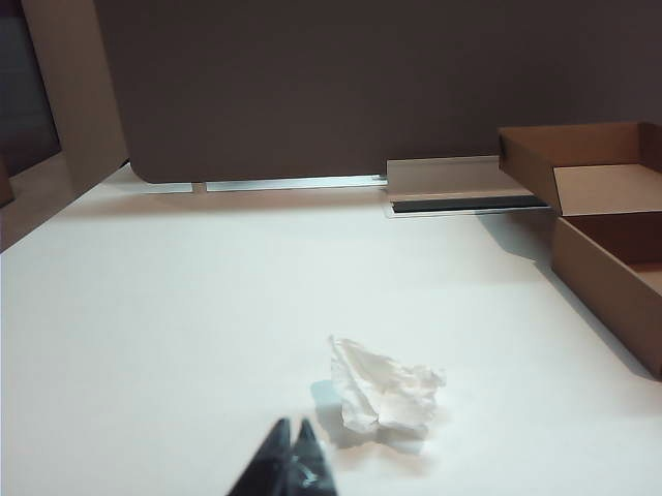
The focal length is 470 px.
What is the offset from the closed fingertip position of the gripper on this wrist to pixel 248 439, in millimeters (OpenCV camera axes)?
(-51, 89, 218)

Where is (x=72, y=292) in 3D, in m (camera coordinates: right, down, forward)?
(-0.283, 0.046, 0.501)

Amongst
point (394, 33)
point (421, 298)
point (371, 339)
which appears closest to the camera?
point (371, 339)

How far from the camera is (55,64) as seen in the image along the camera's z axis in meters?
1.515

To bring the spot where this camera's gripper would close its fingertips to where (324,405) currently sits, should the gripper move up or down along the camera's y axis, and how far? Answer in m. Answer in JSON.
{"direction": "down", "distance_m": 0.075}

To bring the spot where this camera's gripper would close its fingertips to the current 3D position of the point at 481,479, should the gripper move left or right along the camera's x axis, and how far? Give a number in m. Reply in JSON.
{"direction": "right", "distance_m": 0.093}

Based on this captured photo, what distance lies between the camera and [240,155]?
0.765 meters

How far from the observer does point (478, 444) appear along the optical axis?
30.3cm

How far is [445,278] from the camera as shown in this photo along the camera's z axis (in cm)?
50.2

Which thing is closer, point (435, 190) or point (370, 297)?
point (370, 297)

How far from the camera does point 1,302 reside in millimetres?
490

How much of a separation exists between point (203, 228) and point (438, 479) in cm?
47.5

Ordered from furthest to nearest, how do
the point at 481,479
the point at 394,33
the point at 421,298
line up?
the point at 394,33
the point at 421,298
the point at 481,479

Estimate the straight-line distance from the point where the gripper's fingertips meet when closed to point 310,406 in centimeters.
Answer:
25.5

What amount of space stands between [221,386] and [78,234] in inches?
16.39

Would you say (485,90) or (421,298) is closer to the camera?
(421,298)

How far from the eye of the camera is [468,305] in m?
0.453

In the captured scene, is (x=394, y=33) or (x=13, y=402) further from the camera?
(x=394, y=33)

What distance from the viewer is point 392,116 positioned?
2.424ft

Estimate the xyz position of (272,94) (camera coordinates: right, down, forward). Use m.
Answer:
(-0.103, -0.237, 0.719)

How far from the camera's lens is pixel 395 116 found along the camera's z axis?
73.9 centimetres

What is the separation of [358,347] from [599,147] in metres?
0.531

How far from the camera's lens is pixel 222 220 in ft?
2.223

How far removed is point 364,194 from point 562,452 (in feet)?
1.723

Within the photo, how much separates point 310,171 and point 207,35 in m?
0.249

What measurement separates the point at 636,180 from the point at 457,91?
0.278 meters

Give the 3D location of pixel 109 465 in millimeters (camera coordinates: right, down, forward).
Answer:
(-146, 137, 298)
